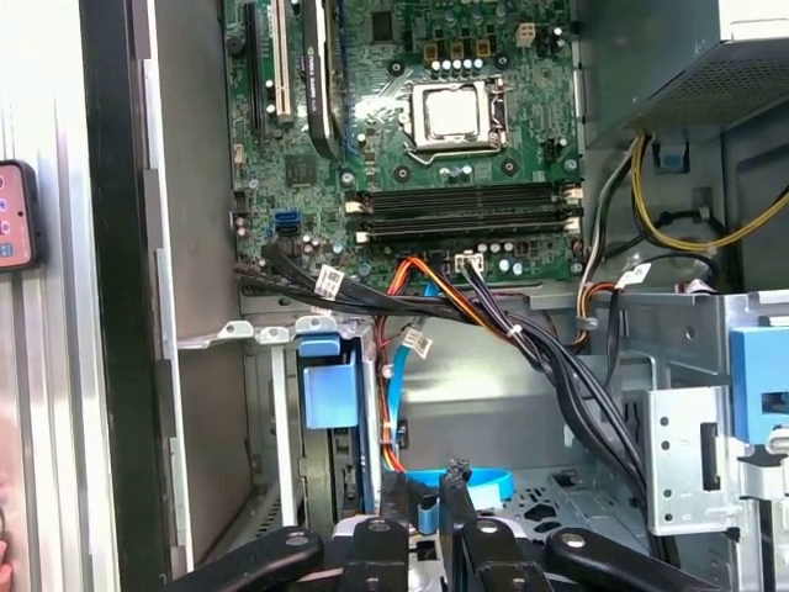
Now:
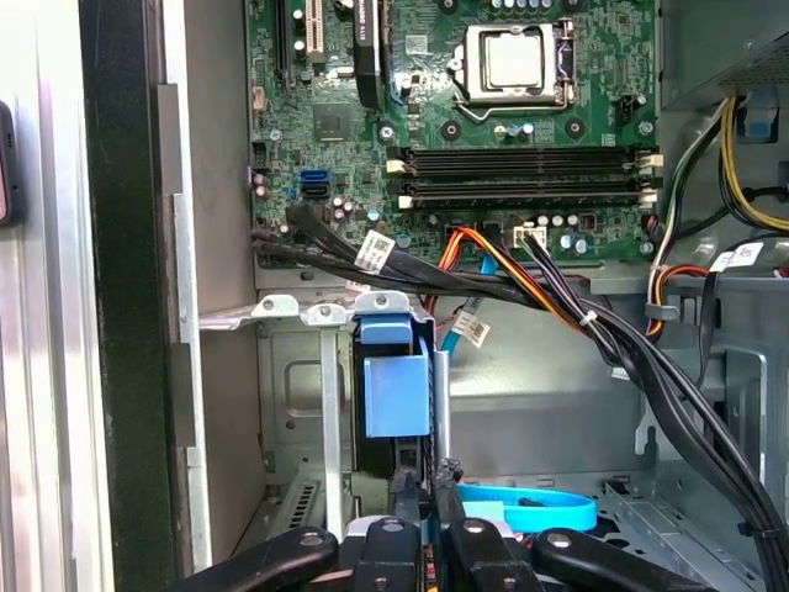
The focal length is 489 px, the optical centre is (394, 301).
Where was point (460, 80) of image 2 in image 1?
[408, 131]
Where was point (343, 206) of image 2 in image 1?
[311, 242]
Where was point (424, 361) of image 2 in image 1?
[351, 369]
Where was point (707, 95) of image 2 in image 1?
[622, 134]
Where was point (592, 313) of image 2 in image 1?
[517, 327]
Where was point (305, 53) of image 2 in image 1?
[276, 115]
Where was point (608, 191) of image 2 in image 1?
[538, 221]
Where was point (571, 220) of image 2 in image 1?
[507, 246]
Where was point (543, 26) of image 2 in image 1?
[476, 83]
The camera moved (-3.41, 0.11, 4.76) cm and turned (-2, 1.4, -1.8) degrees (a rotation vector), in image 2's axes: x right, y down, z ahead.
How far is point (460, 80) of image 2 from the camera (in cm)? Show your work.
Match in image 1: (408, 131)
Lens distortion: small
Without the rotation = (408, 131) rotated by (2, -1.4, 1.8) degrees = (402, 112)
Shift in x = 402 - 460 = -58 px
Pixels from centre = 402 - 394 = 8 px
Depth = (focal length × move right - pixels from centre × move ahead) / shift = (489 × (-3.41) - 8 × 4.76) / (-58) = (-1667.49 - 38.08) / (-58) = -1705.57 / (-58) = 29.4 cm
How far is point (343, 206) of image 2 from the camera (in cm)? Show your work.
Match in image 1: (311, 242)
Lens distortion: small
Without the rotation = (311, 242) rotated by (2, -1.4, 1.8) degrees = (300, 222)
Shift in x = 300 - 343 = -43 px
Pixels from centre = 300 - 394 = -94 px
Depth = (focal length × move right - pixels from centre × move ahead) / shift = (489 × (-3.41) - (-94) × 4.76) / (-43) = (-1667.49 - (-447.44)) / (-43) = -1220.05 / (-43) = 28.4 cm
